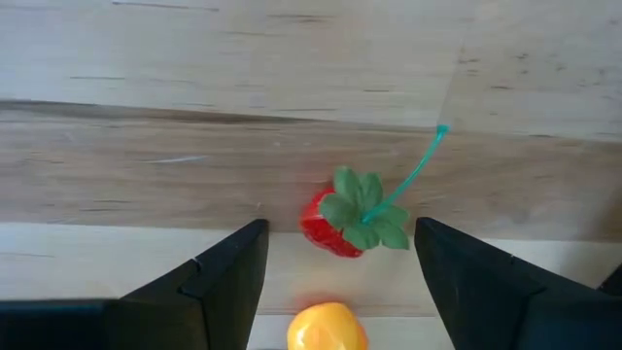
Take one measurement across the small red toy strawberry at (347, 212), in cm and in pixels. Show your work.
Real size ≈ 3.5 cm
Endpoints: (302, 212), (407, 212)
Size in pixels = 407 − 302 = 105 px
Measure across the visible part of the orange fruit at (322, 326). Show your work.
Real size ≈ 2.9 cm
Endpoints: (290, 326), (361, 326)
Size in pixels = 361 − 290 = 71 px
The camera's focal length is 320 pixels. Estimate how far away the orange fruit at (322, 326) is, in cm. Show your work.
Depth = focal length × real size / size in pixels = 320 × 2.9 / 71 = 13.1 cm
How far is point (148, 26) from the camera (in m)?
0.075
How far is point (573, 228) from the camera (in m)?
0.125
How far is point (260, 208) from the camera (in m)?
0.110
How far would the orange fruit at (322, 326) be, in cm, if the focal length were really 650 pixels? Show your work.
Depth = focal length × real size / size in pixels = 650 × 2.9 / 71 = 26.5 cm
